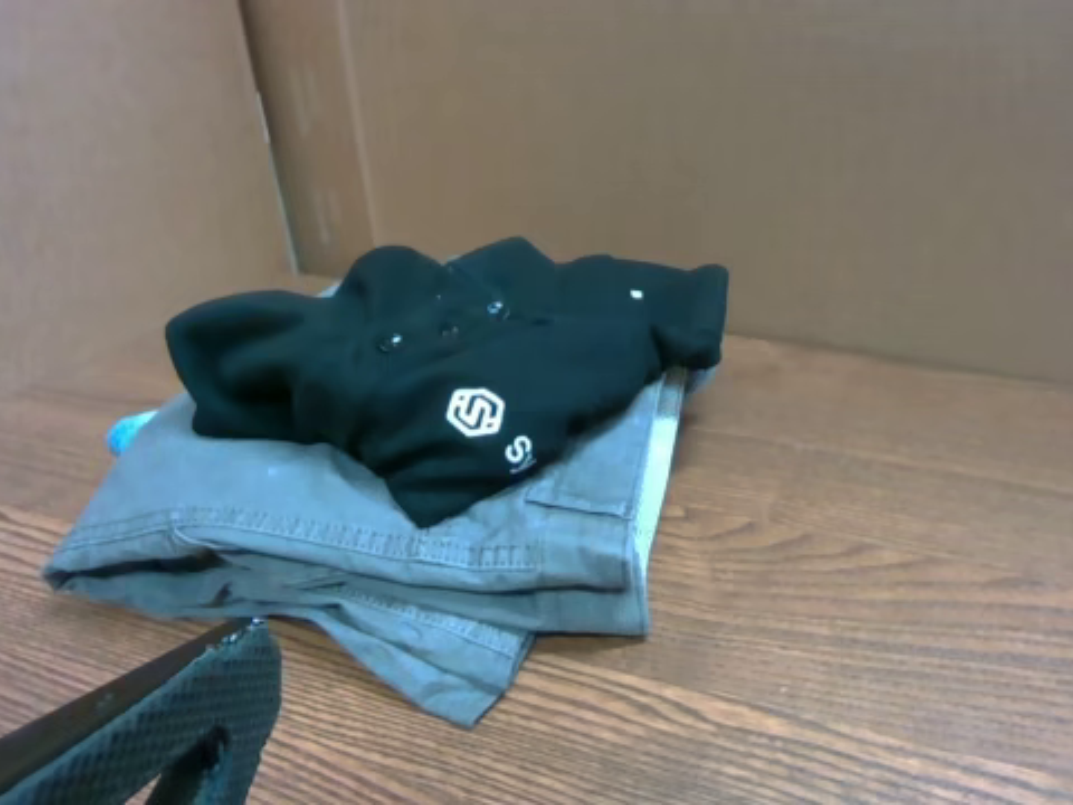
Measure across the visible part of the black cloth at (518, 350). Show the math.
Real span ≈ 27.0 cm
Edge pixels: (241, 438), (727, 285)
Span in pixels = √((727 - 241)² + (438 - 285)²) = 510 px
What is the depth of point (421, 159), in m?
0.64
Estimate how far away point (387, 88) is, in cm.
61.6
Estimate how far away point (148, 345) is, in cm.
57.2
